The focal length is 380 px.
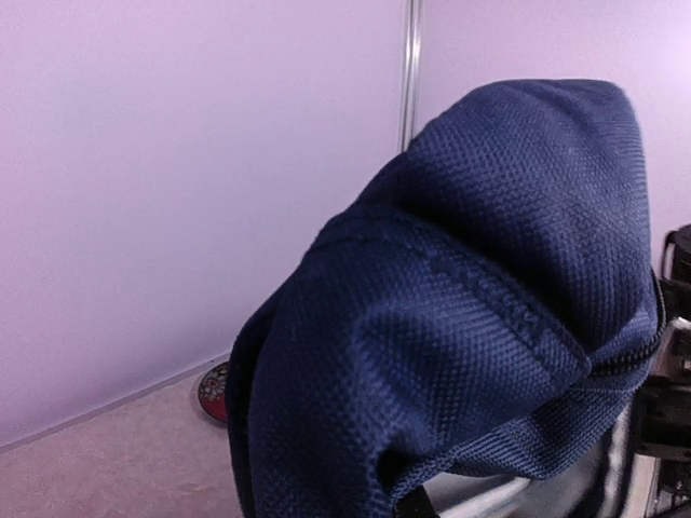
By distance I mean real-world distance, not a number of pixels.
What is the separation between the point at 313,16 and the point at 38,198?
1.768 feet

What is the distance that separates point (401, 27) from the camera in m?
0.766

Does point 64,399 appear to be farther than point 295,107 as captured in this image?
No

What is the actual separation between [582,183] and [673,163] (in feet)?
2.361

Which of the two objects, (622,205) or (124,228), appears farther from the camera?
(124,228)

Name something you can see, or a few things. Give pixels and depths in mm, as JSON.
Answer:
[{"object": "red plate", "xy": [213, 392], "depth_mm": 551}]

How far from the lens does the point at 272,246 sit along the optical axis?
27.26 inches

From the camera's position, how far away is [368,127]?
0.793m

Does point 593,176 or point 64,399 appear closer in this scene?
point 593,176

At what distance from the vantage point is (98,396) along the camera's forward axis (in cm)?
50.0

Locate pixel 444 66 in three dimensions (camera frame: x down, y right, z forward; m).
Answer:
(-0.441, 0.223, 0.776)

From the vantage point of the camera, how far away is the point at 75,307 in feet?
1.457

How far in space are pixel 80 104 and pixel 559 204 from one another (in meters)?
0.526

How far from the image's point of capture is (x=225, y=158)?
1.859 ft

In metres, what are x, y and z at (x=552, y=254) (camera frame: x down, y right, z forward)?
(-0.001, 0.038, 0.063)

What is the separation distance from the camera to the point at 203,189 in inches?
21.89

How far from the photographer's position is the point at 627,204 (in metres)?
0.065

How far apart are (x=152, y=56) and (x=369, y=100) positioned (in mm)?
471
